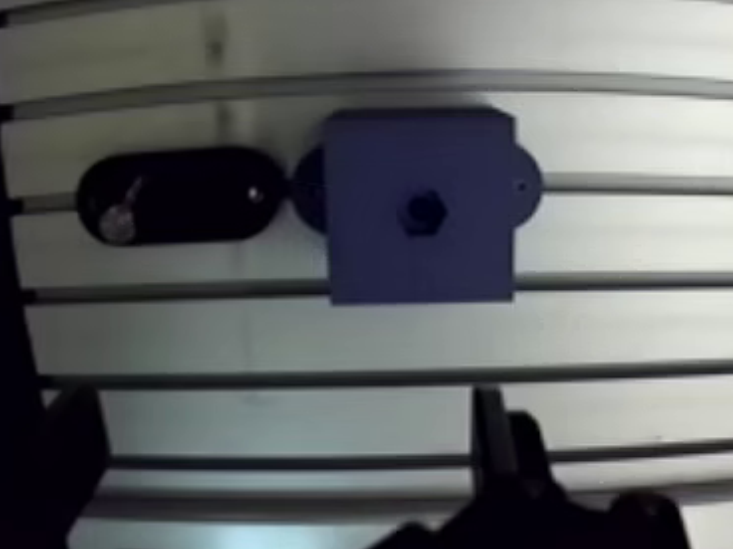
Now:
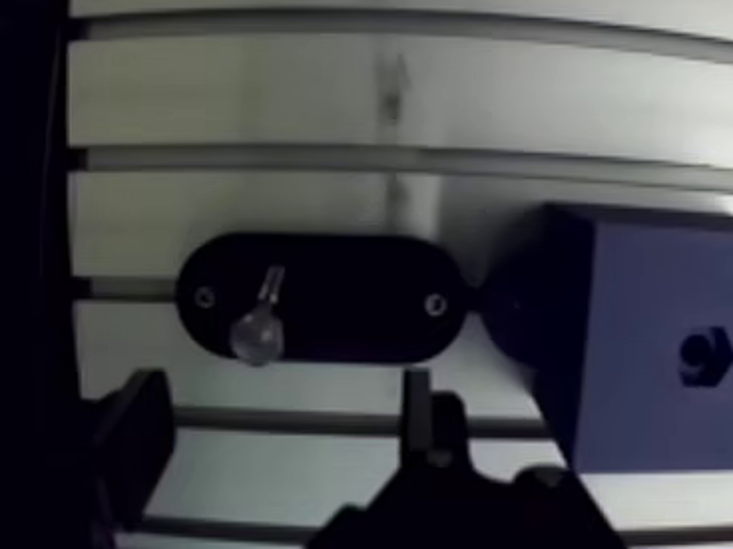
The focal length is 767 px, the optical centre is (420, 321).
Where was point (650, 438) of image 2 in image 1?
[389, 278]
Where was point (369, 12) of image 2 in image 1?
out of view
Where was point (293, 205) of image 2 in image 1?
[155, 131]
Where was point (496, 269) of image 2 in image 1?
[302, 164]
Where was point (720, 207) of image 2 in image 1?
[481, 102]
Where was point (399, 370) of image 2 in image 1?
[234, 246]
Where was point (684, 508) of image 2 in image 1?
[487, 352]
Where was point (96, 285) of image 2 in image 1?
[27, 204]
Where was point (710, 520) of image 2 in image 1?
[513, 363]
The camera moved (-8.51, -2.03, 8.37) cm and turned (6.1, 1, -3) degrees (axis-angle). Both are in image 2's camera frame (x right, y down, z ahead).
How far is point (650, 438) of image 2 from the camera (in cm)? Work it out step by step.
Match in image 1: (389, 278)
Lens distortion: too large to triangulate
Depth: about 21.7 cm
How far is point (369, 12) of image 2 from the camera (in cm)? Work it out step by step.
Match in image 1: out of view, so can't triangulate
Depth: about 25.9 cm
